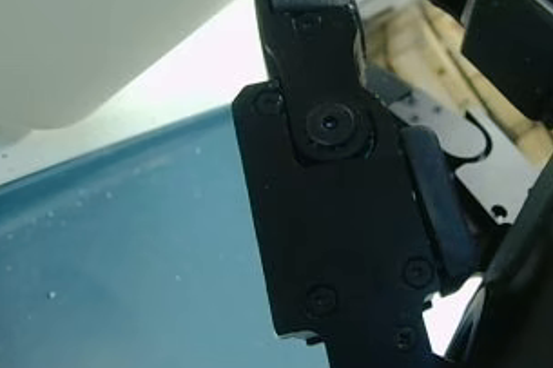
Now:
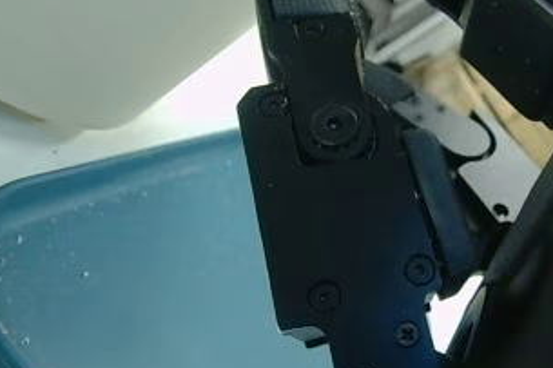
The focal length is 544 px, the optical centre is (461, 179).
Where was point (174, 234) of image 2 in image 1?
[146, 238]
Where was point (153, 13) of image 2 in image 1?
[108, 0]
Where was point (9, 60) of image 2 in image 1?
out of view
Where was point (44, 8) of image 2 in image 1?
out of view
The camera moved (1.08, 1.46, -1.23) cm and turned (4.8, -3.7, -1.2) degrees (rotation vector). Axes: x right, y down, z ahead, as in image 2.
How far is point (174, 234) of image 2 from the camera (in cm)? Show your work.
Match in image 1: (146, 238)
Lens distortion: small
Without the rotation = (146, 238) rotated by (-4.8, 3.7, 1.2) degrees = (186, 276)
Parallax in y = 276 − 234 = 42 px
Pixels from centre = 276 − 179 = 97 px
Depth = (focal length × move down − pixels from centre × move ahead) ÷ parallax = (544 × 1.46 − 97 × (-1.23)) ÷ 42 = (794.24 − (-119.31)) ÷ 42 = 913.55 ÷ 42 = 21.8 cm
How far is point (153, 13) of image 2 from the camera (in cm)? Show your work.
Match in image 1: (108, 0)
Lens distortion: small
Without the rotation = (108, 0) rotated by (-4.8, 3.7, 1.2) degrees = (166, 48)
Parallax in y = 48 − 13 = 35 px
Pixels from centre = 48 − 179 = -131 px
Depth = (focal length × move down − pixels from centre × move ahead) ÷ parallax = (544 × 1.46 − (-131) × (-1.23)) ÷ 35 = (794.24 − 161.13) ÷ 35 = 633.11 ÷ 35 = 18.1 cm
